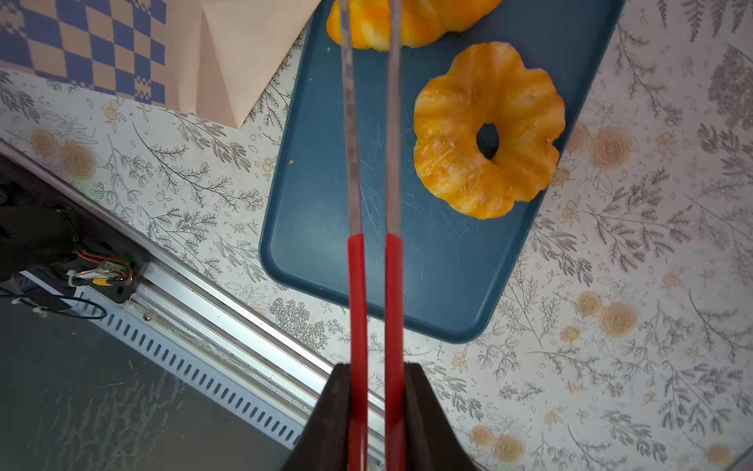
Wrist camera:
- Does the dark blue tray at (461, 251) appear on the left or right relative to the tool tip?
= right
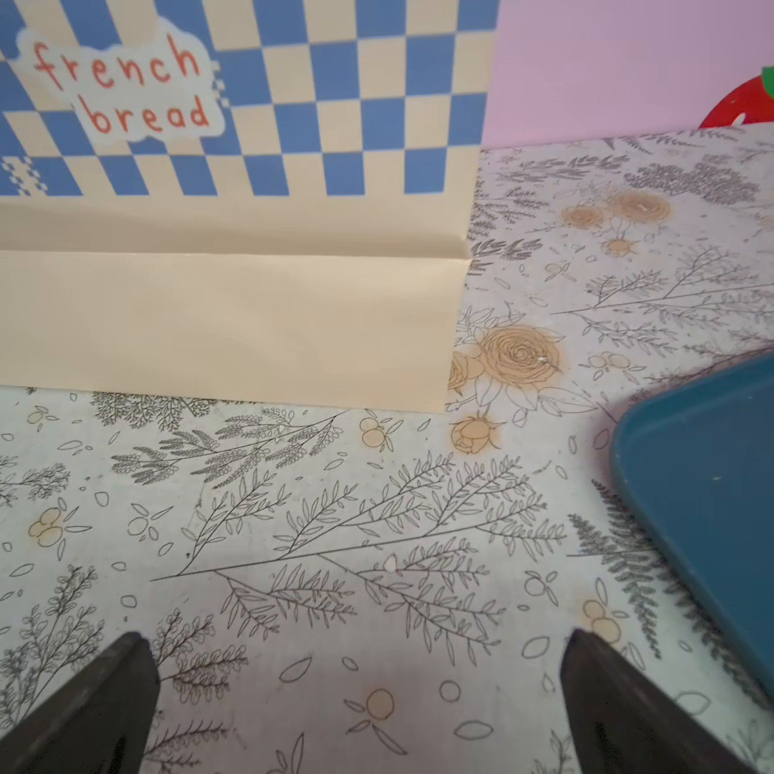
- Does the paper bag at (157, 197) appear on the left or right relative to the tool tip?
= left
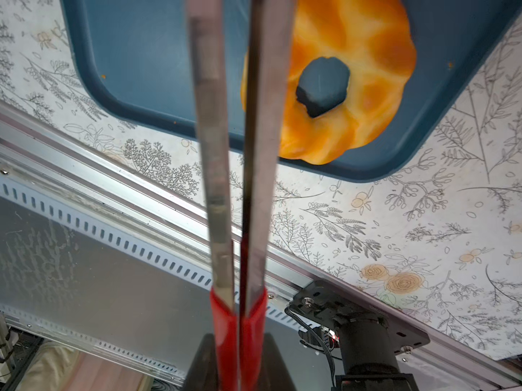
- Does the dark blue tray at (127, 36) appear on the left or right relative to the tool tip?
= left
